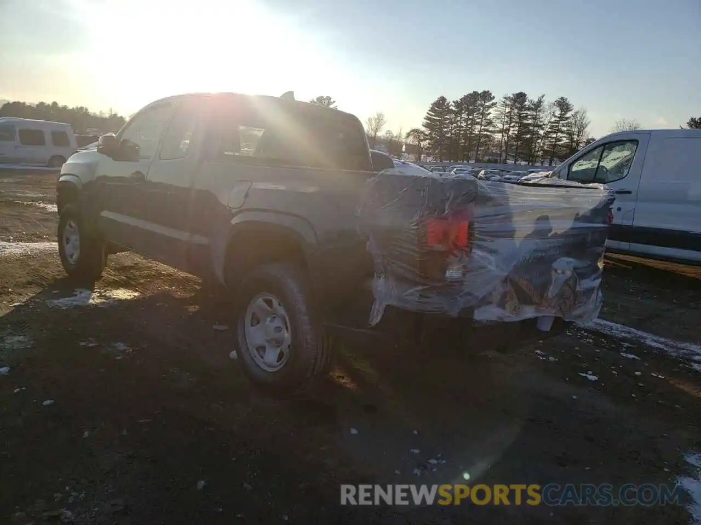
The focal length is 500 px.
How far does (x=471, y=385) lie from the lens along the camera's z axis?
3.75 meters

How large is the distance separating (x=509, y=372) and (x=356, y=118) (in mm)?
2798

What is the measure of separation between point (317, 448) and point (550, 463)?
130cm

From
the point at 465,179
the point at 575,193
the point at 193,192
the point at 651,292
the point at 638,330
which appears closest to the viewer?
the point at 465,179

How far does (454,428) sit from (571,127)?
82.8m

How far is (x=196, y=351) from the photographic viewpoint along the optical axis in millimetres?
4031

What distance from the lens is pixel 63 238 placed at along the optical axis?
580 cm

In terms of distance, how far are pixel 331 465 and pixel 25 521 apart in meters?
1.39

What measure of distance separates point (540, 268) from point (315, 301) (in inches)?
50.1

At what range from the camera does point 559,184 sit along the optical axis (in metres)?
3.22

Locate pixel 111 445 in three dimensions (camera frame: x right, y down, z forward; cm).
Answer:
(-128, 98, 270)

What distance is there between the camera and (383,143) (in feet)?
203

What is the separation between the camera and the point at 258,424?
9.84 ft

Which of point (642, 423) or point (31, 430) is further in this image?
point (642, 423)

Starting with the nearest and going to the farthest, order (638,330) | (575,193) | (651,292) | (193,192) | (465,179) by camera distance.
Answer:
(465,179)
(575,193)
(193,192)
(638,330)
(651,292)

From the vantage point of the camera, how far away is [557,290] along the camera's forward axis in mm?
2795

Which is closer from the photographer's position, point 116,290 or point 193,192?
point 193,192

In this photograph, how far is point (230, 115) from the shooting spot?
3977 millimetres

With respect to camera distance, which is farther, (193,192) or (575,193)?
(193,192)

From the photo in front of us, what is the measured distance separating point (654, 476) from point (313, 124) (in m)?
3.62

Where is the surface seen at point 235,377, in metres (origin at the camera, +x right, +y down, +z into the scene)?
(-0.83, 0.83, 3.60)

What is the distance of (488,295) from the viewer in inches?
96.9

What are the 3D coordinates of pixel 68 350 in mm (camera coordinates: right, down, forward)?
(-2166, 676, 3854)
